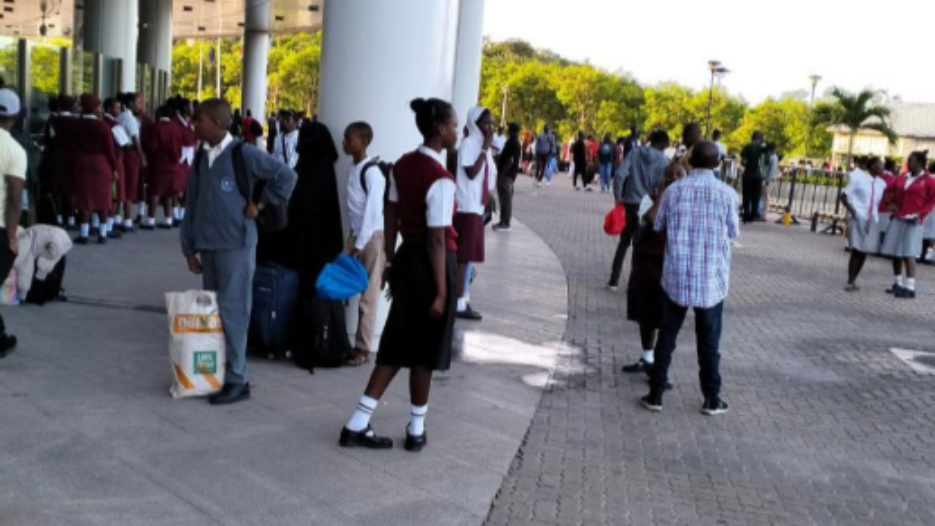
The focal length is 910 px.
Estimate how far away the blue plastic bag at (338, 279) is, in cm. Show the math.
Edges: (316, 279), (368, 279)
Physical size ≈ 31.1 cm
Size in pixels = 368 − 316 = 52 px
Depth = focal length × physical size ÷ size in pixels = 910 × 31.1 ÷ 52 = 544.2 cm
